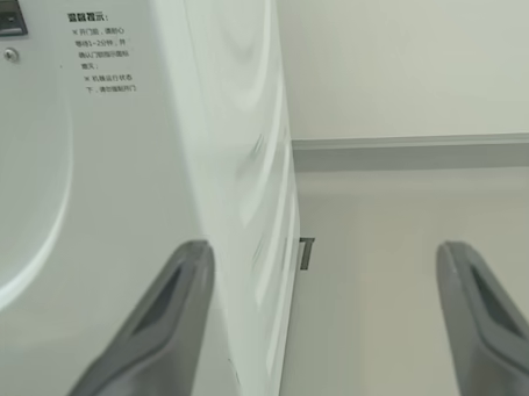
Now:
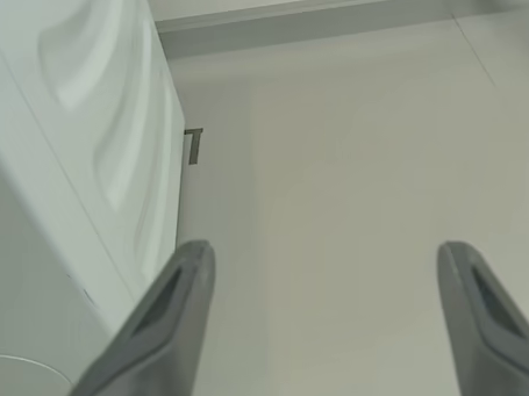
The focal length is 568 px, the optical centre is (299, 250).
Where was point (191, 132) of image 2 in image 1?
[304, 240]
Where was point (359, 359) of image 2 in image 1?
out of view
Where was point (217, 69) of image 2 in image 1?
[332, 185]
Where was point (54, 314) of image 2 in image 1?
[207, 390]
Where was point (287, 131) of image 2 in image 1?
[392, 250]
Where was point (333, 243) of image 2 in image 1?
[429, 359]
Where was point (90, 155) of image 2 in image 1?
[250, 261]
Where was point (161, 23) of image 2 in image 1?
[294, 143]
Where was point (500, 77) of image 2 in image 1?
out of view
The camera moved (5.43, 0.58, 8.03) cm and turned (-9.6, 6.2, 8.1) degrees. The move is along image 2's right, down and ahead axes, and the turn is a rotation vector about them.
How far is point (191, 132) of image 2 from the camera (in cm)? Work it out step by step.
In image 1: (304, 240)
Lens distortion: small
Without the rotation = (304, 240) rotated by (9.6, -6.2, -8.1) degrees = (234, 147)
Shift in x = 234 − 191 = 43 px
Pixels from centre = 234 − 299 = -65 px
Depth = (focal length × move right − pixels from centre × move ahead) / shift = (568 × 5.43 − (-65) × 8.03) / 43 = (3084.24 − (-521.95)) / 43 = 3606.19 / 43 = 83.9 cm
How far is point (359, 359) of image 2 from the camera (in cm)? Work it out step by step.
In image 1: out of view, so can't triangulate
Depth ≈ 53.0 cm
